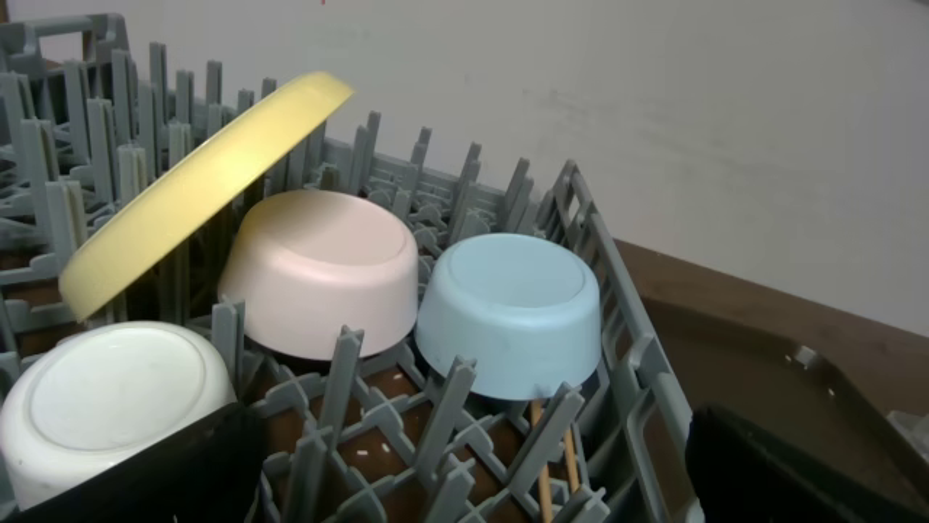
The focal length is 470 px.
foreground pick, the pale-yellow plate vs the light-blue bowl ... The pale-yellow plate
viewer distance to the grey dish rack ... 32.4 centimeters
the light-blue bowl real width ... 10.2 centimeters
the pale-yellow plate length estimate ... 15.6 centimeters
